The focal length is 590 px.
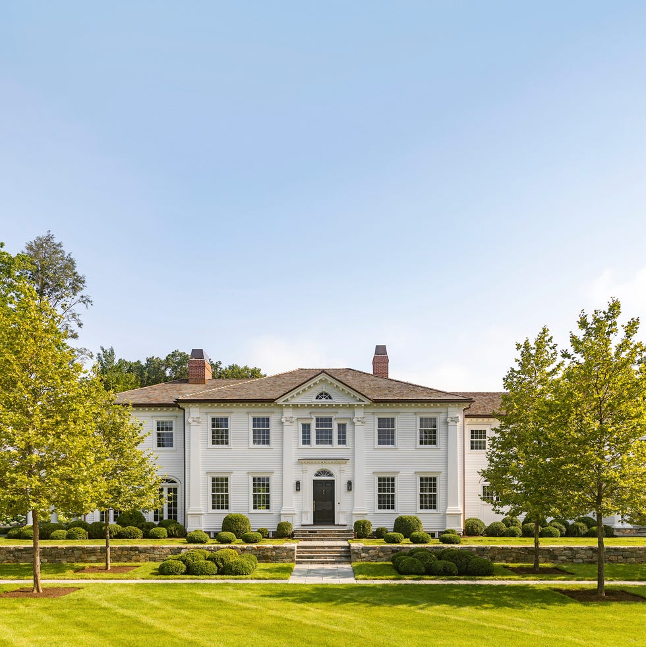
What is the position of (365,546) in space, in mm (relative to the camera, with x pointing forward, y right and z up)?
(26672, 1926, -10093)

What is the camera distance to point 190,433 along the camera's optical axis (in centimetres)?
3297

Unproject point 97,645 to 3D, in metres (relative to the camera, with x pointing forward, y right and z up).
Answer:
(14.85, -5.68, -8.11)

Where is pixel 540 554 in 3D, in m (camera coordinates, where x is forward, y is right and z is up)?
(26.00, 9.62, -10.22)

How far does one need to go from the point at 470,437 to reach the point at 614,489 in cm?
1605

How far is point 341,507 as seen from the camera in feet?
106

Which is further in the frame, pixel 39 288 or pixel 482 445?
pixel 39 288

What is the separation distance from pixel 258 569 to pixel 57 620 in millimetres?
9175

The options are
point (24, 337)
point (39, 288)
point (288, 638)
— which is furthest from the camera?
point (39, 288)

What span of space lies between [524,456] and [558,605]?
5.76 metres

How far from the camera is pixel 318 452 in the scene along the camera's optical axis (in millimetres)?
32750

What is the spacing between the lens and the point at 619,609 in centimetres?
1842

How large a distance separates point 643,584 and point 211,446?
70.2 feet

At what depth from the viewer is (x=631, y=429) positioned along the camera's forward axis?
64.2 feet

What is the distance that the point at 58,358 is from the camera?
20125 millimetres

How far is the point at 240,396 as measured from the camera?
33.1 m

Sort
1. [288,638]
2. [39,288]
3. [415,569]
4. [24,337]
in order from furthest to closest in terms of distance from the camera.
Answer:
1. [39,288]
2. [415,569]
3. [24,337]
4. [288,638]

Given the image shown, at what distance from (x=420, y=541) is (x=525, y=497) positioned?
30.1ft

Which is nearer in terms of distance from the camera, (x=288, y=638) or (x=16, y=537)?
(x=288, y=638)

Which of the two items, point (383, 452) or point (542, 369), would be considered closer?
point (542, 369)

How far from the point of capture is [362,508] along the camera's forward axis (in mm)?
32094

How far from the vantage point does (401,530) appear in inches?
1215

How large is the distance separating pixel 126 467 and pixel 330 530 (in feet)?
38.2
